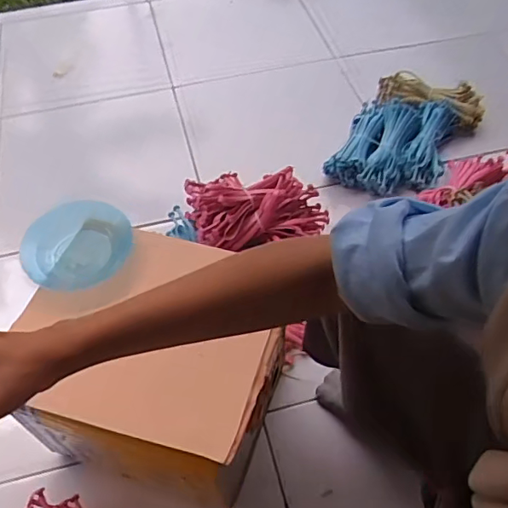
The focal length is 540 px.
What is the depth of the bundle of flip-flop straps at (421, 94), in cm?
112.6
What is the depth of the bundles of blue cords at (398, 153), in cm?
104.0
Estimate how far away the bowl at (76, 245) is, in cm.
64.3
